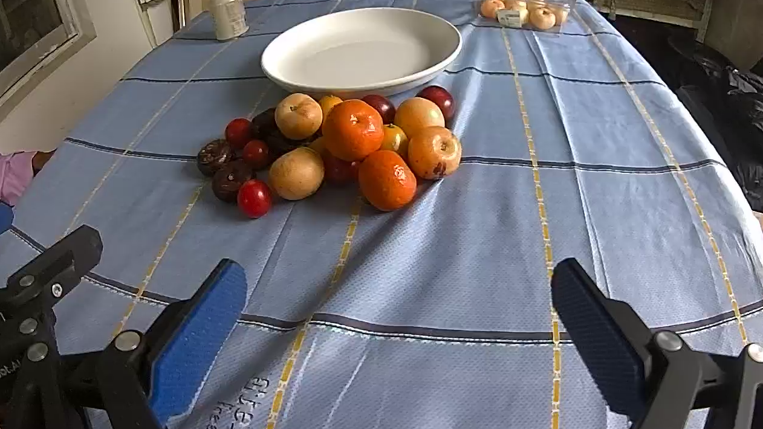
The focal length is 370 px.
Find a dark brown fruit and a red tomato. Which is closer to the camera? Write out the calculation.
Dark brown fruit: at (216, 152), depth ≈ 32.9 cm
Red tomato: at (253, 193), depth ≈ 28.1 cm
Compare the depths: 28.1 < 32.9
Answer: red tomato
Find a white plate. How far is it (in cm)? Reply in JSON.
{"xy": [374, 49], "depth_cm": 50.9}
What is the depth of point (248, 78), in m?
0.484
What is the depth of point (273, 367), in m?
0.190
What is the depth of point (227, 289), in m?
0.095
